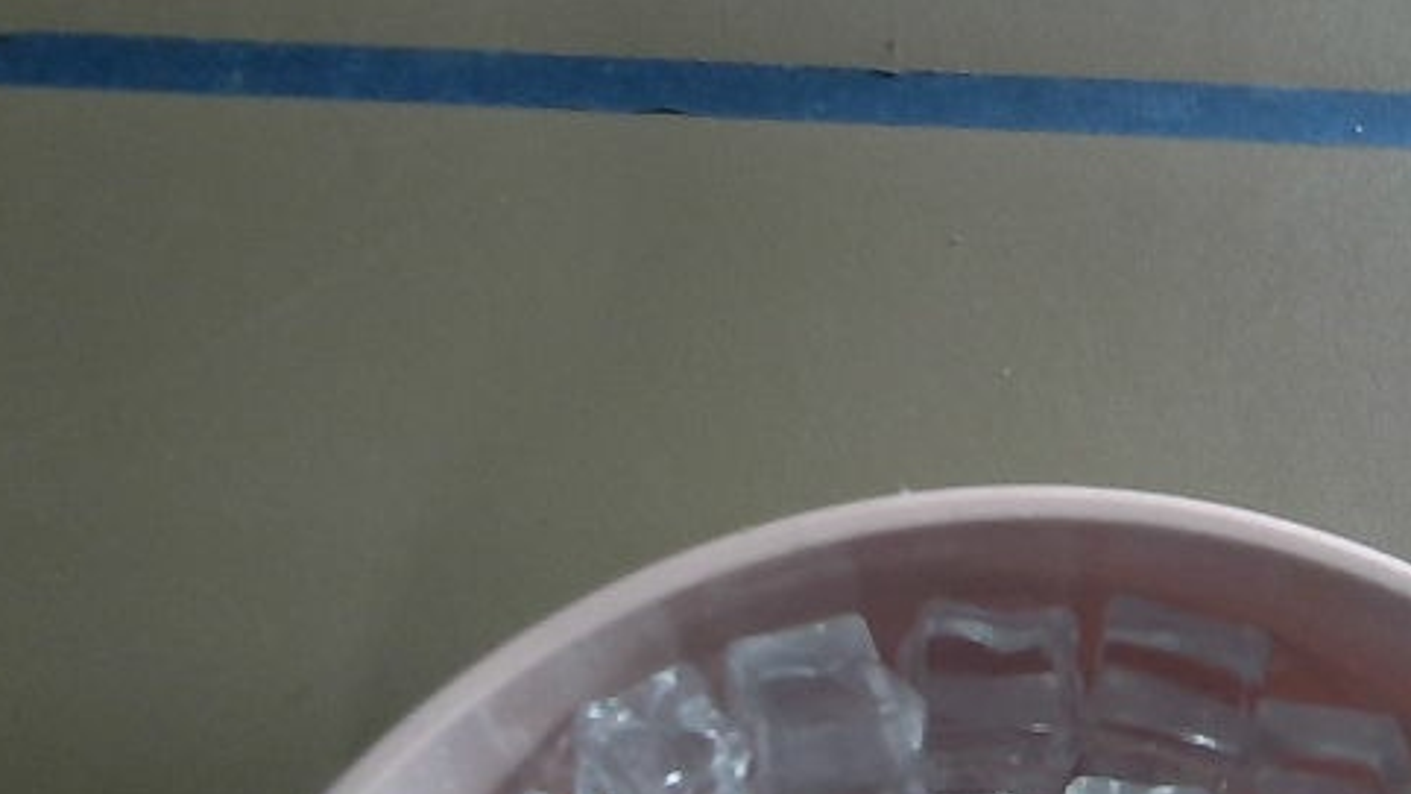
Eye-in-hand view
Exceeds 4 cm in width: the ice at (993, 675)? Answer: no
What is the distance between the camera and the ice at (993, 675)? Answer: Roughly 19.3 cm from the viewpoint.
